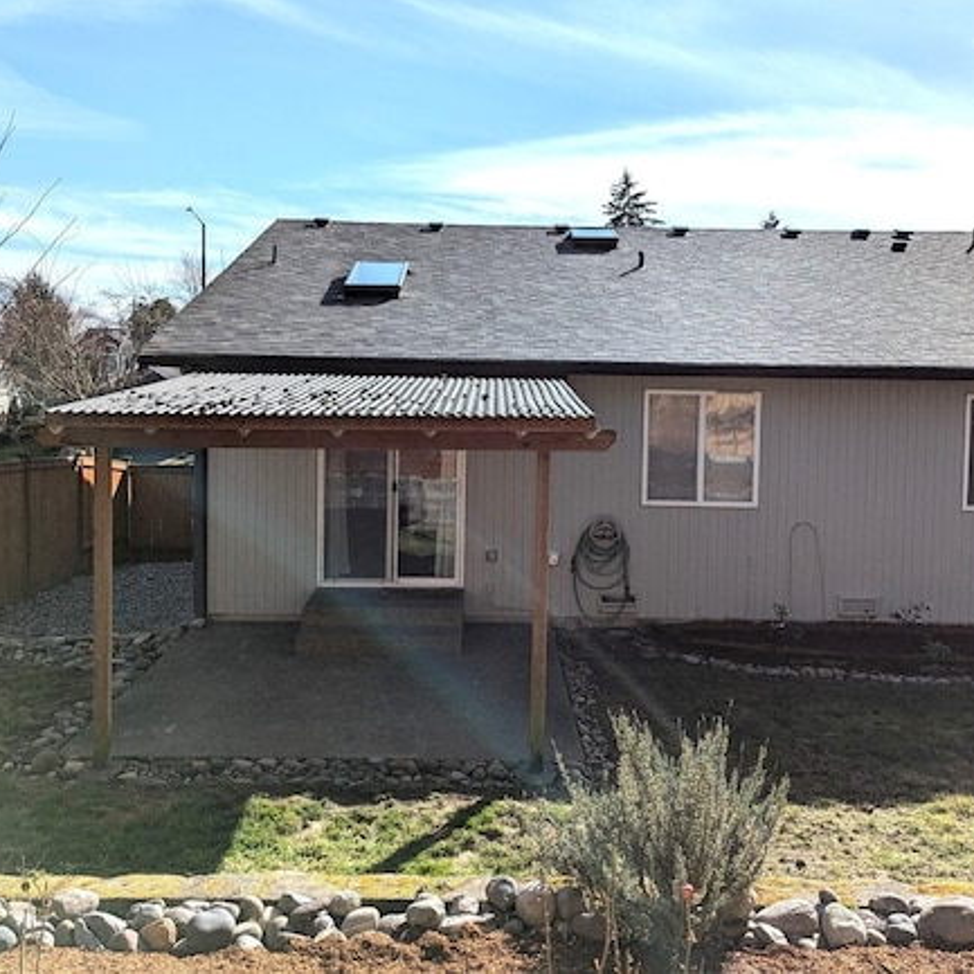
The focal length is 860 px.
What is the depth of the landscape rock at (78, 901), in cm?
361.5
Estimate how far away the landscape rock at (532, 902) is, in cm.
356.1
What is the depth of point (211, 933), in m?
3.43
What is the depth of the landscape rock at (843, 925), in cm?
349.6
